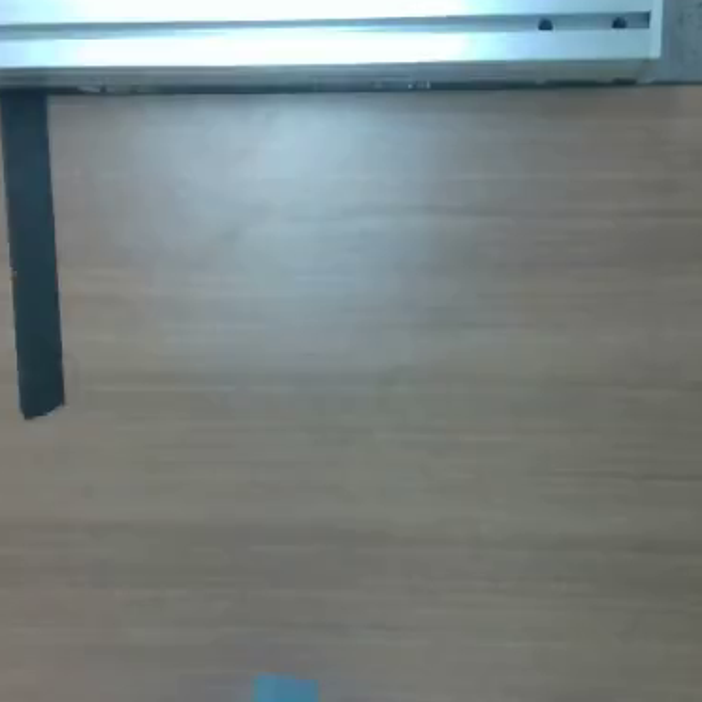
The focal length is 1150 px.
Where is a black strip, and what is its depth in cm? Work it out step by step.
Location: (23, 108)
Edge pixels: (11, 255), (56, 252)
Apparent span = √((56 - 11)² + (255 - 252)²) = 45 px
True span ≈ 2.3 cm
Distance from the camera = focal length × true span / apparent span = 1150 × 2.3 / 45 = 58.8 cm
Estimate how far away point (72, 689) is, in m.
0.607
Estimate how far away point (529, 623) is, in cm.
57.6
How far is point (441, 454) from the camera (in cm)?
56.6
